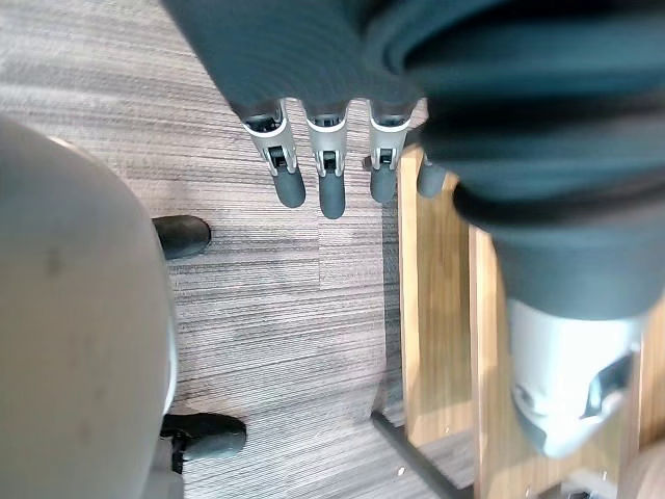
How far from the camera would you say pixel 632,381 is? 25.9 cm.
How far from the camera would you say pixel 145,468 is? 15.6 cm.
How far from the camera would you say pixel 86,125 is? 43.5 cm.
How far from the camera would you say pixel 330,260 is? 59.3 cm.
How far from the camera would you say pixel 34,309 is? 10.5 cm.
